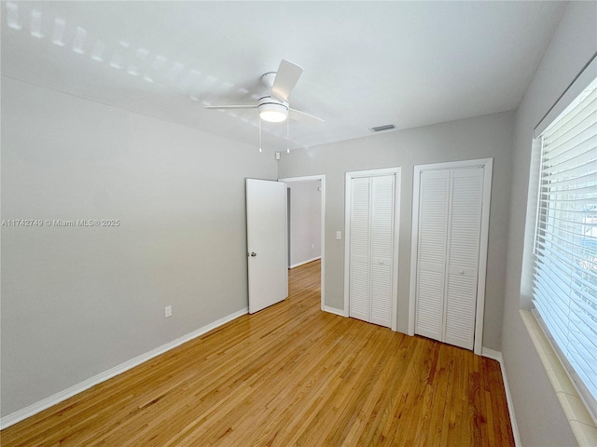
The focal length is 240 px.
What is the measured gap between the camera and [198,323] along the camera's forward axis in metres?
3.00

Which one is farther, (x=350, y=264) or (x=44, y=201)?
(x=350, y=264)

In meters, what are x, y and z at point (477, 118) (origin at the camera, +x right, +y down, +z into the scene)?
(1.80, -1.06, 2.44)

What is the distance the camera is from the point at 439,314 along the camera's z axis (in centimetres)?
279

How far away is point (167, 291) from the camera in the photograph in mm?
2670

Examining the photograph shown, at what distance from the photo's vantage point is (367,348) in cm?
271

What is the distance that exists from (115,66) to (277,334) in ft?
9.75

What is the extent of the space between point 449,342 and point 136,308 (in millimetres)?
3394

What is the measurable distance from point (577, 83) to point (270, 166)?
3.35m

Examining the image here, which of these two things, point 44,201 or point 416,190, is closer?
point 44,201

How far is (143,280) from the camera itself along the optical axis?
247 cm

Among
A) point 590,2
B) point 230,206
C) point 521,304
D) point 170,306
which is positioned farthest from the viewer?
point 230,206

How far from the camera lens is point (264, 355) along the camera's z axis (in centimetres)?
260

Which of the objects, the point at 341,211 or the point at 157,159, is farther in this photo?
the point at 341,211

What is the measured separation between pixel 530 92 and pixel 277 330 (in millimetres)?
3347

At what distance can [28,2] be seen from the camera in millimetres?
1111

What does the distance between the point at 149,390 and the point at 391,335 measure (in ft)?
8.51

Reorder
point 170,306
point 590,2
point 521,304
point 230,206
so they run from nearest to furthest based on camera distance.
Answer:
point 590,2 → point 521,304 → point 170,306 → point 230,206

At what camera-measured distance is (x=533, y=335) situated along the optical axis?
137 cm

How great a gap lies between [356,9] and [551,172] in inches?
55.6

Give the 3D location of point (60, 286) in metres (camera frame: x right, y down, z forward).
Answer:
(-1.94, 0.51, 1.97)

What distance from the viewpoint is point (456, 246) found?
8.63 ft

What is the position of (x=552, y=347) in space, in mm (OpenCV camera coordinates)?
(1311, 642, 1246)
